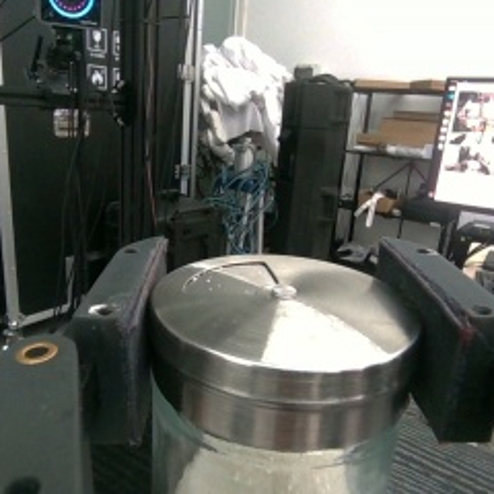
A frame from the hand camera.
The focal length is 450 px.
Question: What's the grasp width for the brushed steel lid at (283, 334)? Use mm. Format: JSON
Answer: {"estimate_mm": 44}

